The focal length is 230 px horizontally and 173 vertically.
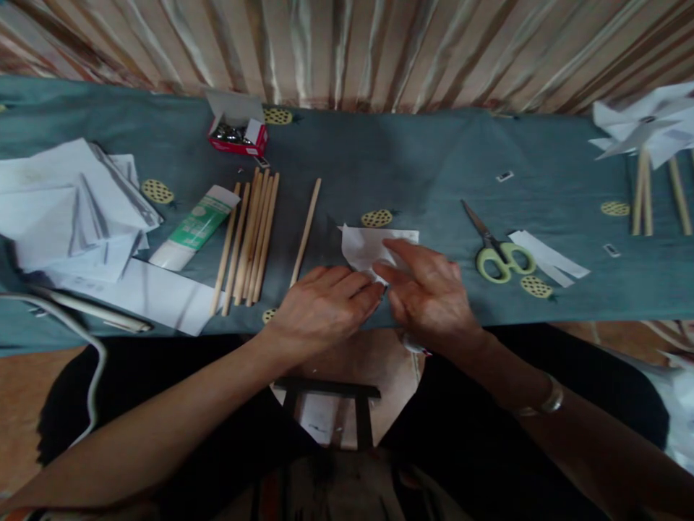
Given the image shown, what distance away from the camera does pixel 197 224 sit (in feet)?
0.700

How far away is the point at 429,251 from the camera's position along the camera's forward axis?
22.3 cm

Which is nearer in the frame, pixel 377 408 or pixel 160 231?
pixel 160 231

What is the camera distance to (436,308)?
198 millimetres

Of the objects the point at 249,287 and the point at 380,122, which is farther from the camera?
the point at 380,122

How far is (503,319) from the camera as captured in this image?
0.275 metres

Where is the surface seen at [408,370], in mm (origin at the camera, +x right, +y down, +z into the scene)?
(177, 422, 672)

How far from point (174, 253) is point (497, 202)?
37.5 cm

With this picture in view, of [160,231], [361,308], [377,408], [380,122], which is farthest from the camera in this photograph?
[377,408]

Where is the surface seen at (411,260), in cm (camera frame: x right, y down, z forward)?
(5.9, 0.0, 22.0)

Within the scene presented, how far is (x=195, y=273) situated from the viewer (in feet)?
0.749

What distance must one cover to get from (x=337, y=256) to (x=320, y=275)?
5.7cm

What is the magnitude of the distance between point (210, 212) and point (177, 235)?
0.043 metres

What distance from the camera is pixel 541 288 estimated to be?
0.292 metres

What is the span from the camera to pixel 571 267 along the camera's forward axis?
0.985 ft

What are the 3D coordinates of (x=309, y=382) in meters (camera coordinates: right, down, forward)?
(-0.106, 0.456, 0.634)

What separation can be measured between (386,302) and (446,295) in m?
0.070

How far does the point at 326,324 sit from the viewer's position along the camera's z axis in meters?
0.174

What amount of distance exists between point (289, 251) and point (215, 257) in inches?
3.15

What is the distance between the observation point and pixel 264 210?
0.251 metres

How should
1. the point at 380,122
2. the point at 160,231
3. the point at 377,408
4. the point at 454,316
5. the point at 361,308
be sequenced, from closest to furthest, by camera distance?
1. the point at 361,308
2. the point at 454,316
3. the point at 160,231
4. the point at 380,122
5. the point at 377,408

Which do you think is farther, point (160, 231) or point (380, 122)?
point (380, 122)

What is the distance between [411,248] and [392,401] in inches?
27.37
